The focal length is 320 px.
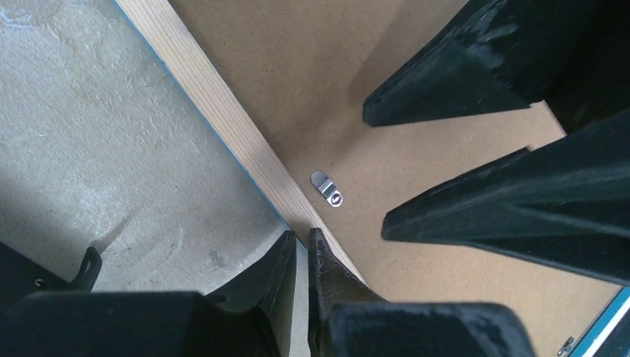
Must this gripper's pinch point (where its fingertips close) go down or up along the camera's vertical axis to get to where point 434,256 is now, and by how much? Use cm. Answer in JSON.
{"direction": "down", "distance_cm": 2.3}

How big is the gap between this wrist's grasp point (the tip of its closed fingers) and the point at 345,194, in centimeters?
3.3

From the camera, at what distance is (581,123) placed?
11.8 cm

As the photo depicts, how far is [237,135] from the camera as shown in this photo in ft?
0.417

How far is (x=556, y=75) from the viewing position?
4.87 inches

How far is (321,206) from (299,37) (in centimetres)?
7.9

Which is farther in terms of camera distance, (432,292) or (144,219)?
(432,292)

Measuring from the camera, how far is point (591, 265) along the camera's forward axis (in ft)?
0.315

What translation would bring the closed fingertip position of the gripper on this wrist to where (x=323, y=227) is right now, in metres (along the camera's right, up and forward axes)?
(0.009, 0.003, 0.004)

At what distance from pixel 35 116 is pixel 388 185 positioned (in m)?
0.157

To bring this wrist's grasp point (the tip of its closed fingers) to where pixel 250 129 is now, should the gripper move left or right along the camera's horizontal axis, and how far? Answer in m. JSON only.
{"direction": "left", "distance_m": 0.020}

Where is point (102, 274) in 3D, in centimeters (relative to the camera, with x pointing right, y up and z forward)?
(-9.3, -4.0, 13.5)

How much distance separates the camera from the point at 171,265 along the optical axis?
0.146 m

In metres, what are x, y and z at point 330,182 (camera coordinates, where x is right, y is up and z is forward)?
(0.005, 0.000, 0.158)

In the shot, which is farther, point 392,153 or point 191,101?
point 392,153

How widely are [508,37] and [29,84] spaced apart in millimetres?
169

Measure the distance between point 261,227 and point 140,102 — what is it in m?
0.077

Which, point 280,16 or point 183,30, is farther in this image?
point 280,16

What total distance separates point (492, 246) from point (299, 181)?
86mm

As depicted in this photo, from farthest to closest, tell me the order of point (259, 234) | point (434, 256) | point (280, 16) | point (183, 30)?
1. point (434, 256)
2. point (259, 234)
3. point (280, 16)
4. point (183, 30)

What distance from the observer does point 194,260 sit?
0.490ft

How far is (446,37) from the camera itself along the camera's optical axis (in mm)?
108

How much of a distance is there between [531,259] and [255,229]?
11.5 centimetres

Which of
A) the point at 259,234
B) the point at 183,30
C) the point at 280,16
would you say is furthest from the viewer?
the point at 259,234

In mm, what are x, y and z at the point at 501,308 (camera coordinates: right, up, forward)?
(19, -13, 33)

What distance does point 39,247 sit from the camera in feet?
0.406

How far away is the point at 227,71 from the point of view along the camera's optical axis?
0.427 ft
